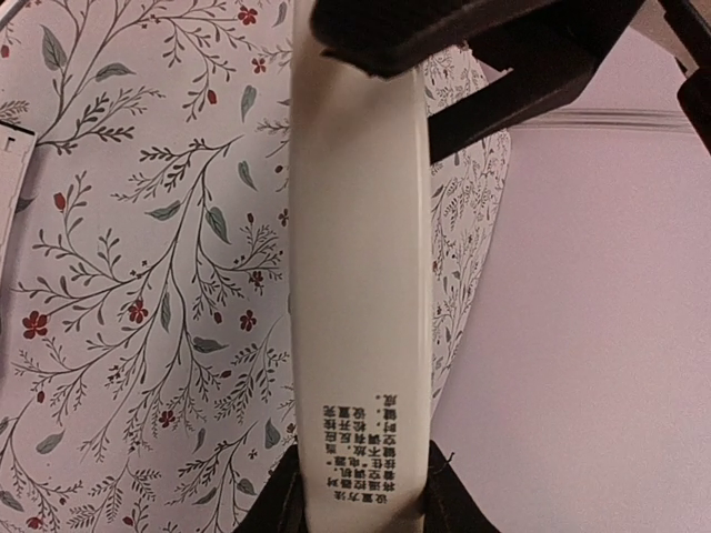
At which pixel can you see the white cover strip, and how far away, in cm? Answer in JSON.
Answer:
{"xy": [360, 278], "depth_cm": 7.2}

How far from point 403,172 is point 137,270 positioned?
22.3 centimetres

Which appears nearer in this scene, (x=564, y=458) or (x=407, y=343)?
(x=407, y=343)

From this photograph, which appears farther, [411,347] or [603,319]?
[603,319]

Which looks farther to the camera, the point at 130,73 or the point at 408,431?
the point at 130,73

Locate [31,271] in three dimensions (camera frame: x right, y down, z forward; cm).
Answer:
(-19.5, 0.5, 16.9)

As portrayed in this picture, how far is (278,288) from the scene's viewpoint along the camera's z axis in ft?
1.06

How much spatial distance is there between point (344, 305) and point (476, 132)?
0.182 ft

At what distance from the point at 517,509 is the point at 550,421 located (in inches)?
5.90

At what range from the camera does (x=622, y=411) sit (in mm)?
449

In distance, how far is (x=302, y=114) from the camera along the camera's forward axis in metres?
0.07

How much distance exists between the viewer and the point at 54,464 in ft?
0.58

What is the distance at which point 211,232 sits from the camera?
0.878 ft

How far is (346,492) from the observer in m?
0.07

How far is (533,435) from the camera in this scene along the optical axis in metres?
0.51

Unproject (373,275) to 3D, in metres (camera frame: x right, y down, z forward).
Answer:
(0.003, 0.002, 0.071)

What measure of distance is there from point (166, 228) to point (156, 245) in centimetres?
1.4

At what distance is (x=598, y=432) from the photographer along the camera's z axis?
45.7cm
